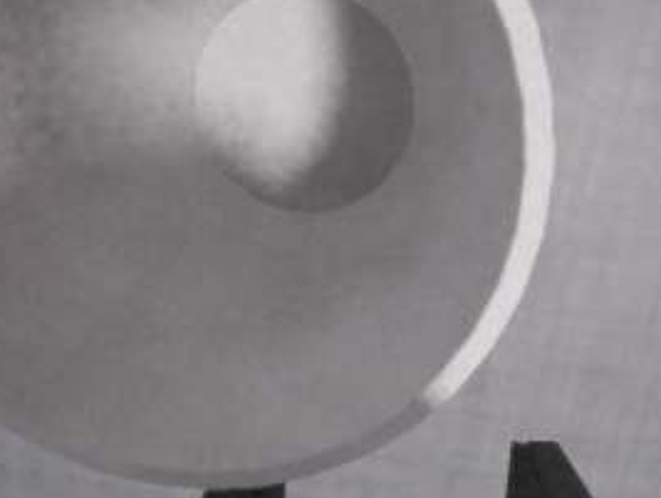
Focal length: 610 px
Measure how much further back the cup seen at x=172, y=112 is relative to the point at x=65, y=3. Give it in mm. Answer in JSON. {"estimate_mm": 47}
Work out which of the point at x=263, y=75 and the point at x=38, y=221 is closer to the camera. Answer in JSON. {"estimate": "point at x=38, y=221"}
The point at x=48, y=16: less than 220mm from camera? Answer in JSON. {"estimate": true}
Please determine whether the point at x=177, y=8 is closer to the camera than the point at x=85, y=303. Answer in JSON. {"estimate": false}
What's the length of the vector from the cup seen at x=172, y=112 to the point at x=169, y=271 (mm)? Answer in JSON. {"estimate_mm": 46}
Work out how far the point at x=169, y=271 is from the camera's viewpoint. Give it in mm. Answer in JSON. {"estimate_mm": 129}
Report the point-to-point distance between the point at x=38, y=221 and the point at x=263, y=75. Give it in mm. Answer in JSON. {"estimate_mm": 72}
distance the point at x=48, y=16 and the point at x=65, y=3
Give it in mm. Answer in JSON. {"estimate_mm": 4}
